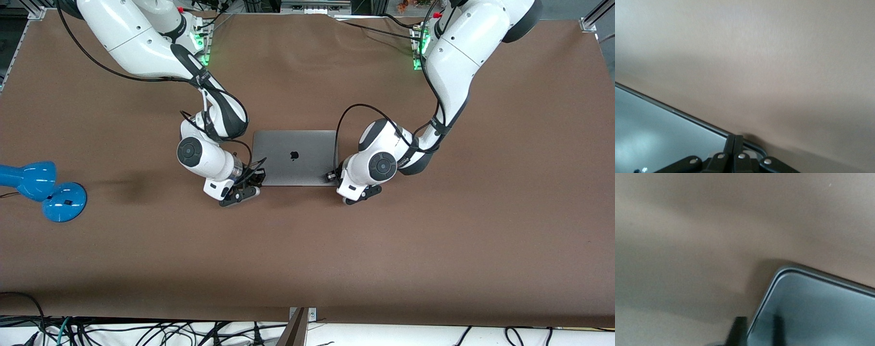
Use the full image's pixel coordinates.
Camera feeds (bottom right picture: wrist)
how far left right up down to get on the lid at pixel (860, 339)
Right 7.0 centimetres / down 1.3 centimetres
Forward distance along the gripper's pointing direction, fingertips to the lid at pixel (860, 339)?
Approximately 1.7 centimetres
